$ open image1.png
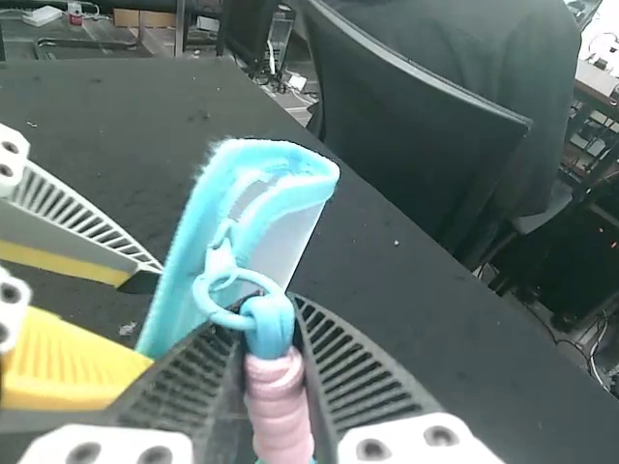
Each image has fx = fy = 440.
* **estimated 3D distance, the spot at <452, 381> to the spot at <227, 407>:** 0.337 m.
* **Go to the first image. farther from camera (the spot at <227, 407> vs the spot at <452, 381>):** The spot at <452, 381>.
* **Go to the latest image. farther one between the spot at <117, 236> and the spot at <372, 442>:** The spot at <117, 236>.
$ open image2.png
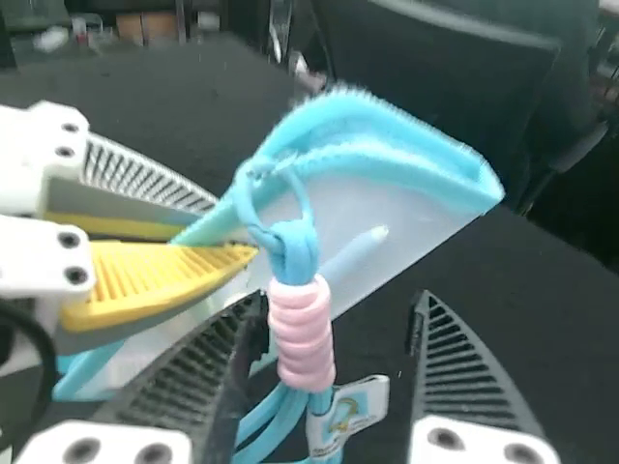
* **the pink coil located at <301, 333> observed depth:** 0.119 m.
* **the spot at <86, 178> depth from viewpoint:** 0.145 m.
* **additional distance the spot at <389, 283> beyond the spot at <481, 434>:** 0.291 m.
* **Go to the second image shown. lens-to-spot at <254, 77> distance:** 0.593 m.
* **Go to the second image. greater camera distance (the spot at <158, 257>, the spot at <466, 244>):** The spot at <466, 244>.
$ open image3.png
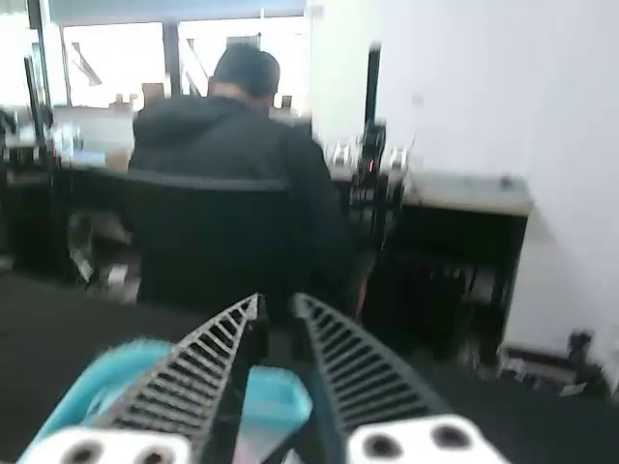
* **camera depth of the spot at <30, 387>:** 0.435 m.
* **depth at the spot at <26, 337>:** 0.514 m.
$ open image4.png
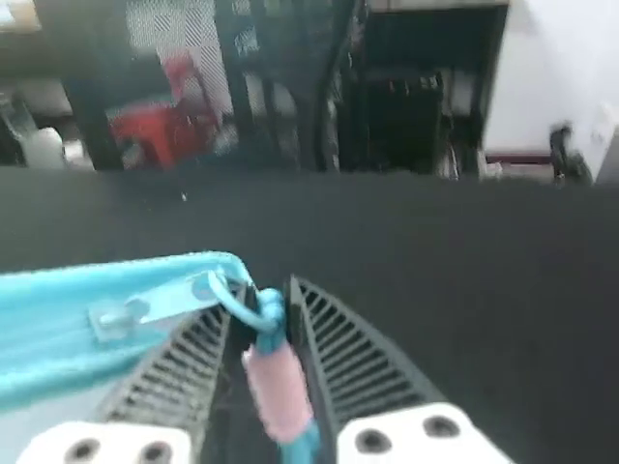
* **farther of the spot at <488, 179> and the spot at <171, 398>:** The spot at <488, 179>.
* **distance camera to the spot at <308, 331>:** 0.115 m.
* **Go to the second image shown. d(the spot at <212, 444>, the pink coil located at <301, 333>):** 0.040 m.
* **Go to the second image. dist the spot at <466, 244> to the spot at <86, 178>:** 0.353 m.
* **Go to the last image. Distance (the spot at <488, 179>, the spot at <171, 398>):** 0.377 m.
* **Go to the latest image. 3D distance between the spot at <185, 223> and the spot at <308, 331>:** 0.314 m.
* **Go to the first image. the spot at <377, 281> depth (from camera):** 0.440 m.
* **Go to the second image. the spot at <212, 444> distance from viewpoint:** 0.085 m.
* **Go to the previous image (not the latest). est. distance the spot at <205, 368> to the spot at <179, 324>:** 0.461 m.
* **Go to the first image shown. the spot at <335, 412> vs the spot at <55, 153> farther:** The spot at <55, 153>.
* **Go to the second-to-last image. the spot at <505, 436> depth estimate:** 0.382 m.
